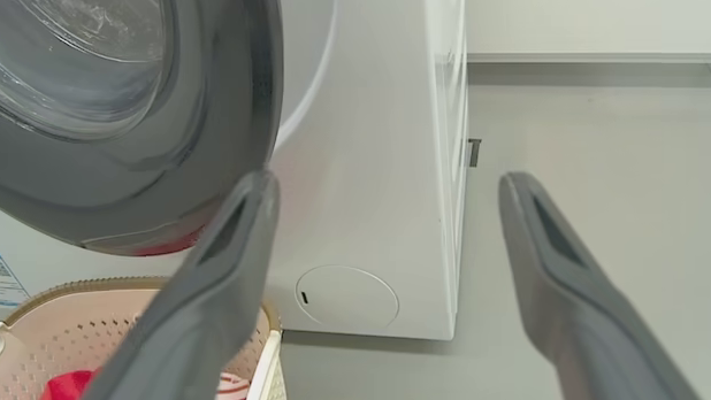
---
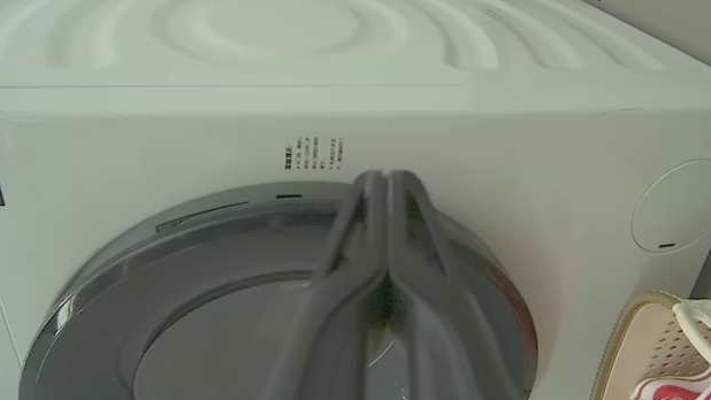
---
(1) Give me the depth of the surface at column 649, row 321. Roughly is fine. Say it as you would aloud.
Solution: four hundred ninety-five millimetres
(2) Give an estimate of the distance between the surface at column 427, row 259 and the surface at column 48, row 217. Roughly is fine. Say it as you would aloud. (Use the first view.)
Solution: three hundred thirty-eight millimetres
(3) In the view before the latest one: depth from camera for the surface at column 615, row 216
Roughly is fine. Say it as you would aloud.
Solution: seven hundred sixty millimetres
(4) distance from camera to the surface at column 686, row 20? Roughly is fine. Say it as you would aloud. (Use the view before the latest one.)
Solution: nine hundred thirteen millimetres
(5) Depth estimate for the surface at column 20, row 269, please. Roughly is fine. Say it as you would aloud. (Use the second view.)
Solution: four hundred fifty-eight millimetres
